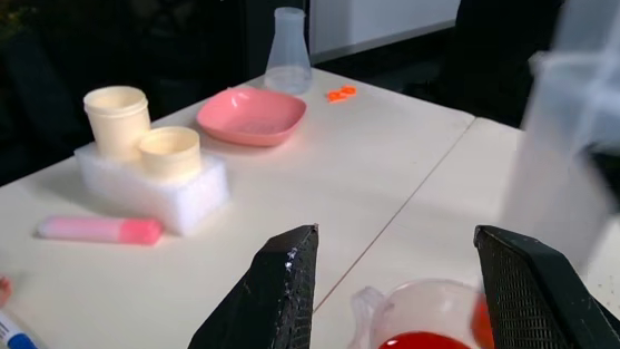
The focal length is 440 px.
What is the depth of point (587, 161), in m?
0.15
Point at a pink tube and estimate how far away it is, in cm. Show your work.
Location: (101, 230)
Opposite edges: (37, 229), (163, 232)
Apparent size = √((163 − 37)² + (232 − 229)²) = 126 px
Real size ≈ 12.0 cm
Depth = focal length × real size / apparent size = 440 × 12.0 / 126 = 41.9 cm
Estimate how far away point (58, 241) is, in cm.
42.1
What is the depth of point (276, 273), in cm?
7.3
